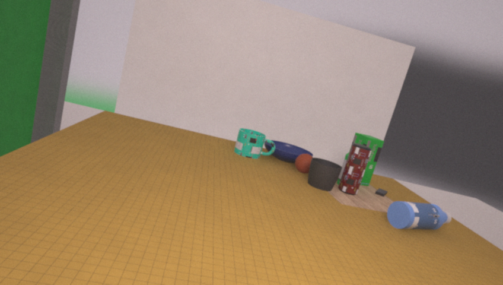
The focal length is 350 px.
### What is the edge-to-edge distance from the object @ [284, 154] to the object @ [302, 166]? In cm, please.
1.2 centimetres

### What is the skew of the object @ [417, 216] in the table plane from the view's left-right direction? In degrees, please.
27°

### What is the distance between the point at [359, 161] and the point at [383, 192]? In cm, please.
17.9 centimetres

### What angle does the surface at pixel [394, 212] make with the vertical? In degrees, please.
0°

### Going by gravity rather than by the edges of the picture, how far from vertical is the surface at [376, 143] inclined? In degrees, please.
0°

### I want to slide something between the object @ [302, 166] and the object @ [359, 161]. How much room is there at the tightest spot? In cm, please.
8.8 centimetres

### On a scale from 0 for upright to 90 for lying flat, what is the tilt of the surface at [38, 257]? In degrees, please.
90°

